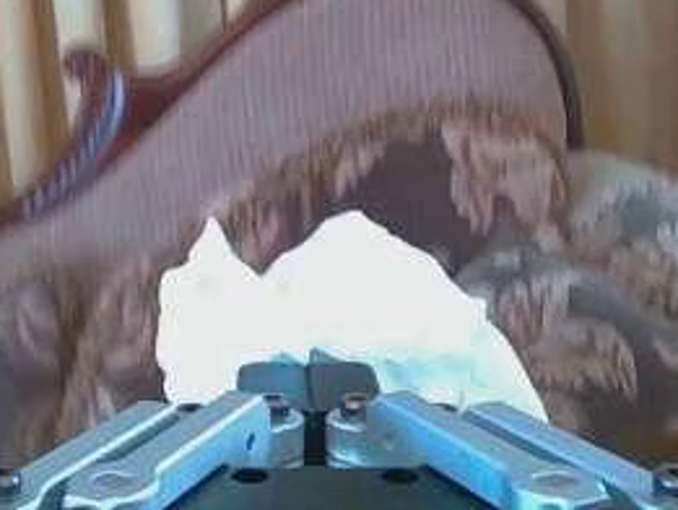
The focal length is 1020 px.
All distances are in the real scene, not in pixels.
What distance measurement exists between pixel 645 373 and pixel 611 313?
3.12 inches

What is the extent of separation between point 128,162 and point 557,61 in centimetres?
72.6

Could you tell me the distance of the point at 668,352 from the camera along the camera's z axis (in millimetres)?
973

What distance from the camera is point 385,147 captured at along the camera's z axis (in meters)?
1.423

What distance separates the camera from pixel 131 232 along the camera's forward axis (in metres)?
1.624

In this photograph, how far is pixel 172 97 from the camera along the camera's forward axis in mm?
1649

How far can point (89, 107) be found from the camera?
1631 millimetres

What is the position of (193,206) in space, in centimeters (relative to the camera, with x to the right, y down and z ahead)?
(-23.2, -7.8, 160.7)

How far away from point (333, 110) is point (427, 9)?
228mm

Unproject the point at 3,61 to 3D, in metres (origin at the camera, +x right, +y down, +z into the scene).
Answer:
(-0.714, -0.412, 2.088)

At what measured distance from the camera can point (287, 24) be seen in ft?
5.334

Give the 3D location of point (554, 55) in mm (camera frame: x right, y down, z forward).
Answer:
(354, -330, 1685)

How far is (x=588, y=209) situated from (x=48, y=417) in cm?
81.4

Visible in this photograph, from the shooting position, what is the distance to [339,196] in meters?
1.417

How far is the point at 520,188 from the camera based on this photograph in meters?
1.435

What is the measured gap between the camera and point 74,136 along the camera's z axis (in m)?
1.650
